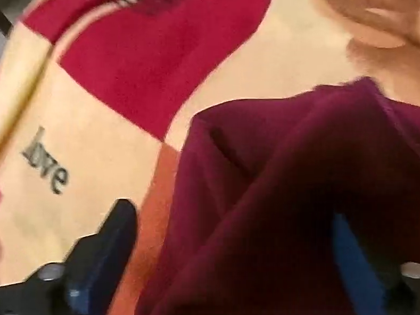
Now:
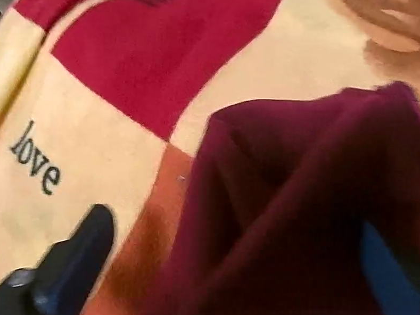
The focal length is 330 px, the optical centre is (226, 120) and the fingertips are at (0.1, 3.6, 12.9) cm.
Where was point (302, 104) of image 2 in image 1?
[278, 101]
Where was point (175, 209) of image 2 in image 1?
[169, 204]
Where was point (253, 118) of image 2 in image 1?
[232, 117]
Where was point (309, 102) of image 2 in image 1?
[284, 100]
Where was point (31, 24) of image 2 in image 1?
[39, 37]
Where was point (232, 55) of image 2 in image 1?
[223, 59]
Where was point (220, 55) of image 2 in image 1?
[212, 59]
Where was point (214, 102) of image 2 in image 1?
[203, 104]
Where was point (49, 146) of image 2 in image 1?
[57, 150]
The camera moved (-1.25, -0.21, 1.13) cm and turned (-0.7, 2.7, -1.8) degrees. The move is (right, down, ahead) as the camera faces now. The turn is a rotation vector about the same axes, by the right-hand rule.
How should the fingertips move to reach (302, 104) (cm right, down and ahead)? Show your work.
Same point in image 1: (278, 101)
Lens distortion: small
Without the rotation = (278, 101) rotated by (0.7, -2.7, 1.8) degrees = (263, 98)
Parallax in x = 263 - 302 = -39 px
Pixels from centre = 263 - 226 = 37 px
Depth = (focal length * move right - pixels from centre * move ahead) / parallax = (330 * (-1.25) - 37 * 1.13) / (-39) = (-412.5 - 41.81) / (-39) = -454.31 / (-39) = 11.6 cm
Right of the camera = (x - centre x) * depth / focal length = (302 - 226) * 11.6 / 330 = 2.7 cm
Down from the camera = (y - centre y) * depth / focal length = (104 - 120) * 11.6 / 330 = -0.6 cm
Offset = (right, down, depth) - fingertips = (2.7, -0.6, 11.6) - (0.1, 3.6, 12.9) = (2.6, -4.2, -1.3) cm
Between the fingers? no
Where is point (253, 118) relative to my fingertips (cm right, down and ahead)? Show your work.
Same point in image 1: (232, 117)
Lens distortion: small
Without the rotation = (232, 117) rotated by (0.7, -2.7, 1.8) degrees = (217, 113)
Parallax in x = 217 - 253 = -36 px
Pixels from centre = 217 - 226 = -9 px
Depth = (focal length * move right - pixels from centre * move ahead) / parallax = (330 * (-1.25) - (-9) * 1.13) / (-36) = (-412.5 - (-10.17)) / (-36) = -402.33 / (-36) = 11.2 cm
Right of the camera = (x - centre x) * depth / focal length = (253 - 226) * 11.2 / 330 = 0.9 cm
Down from the camera = (y - centre y) * depth / focal length = (118 - 120) * 11.2 / 330 = -0.1 cm
Offset = (right, down, depth) - fingertips = (0.9, -0.1, 11.2) - (0.1, 3.6, 12.9) = (0.8, -3.7, -1.7) cm
Between the fingers? no
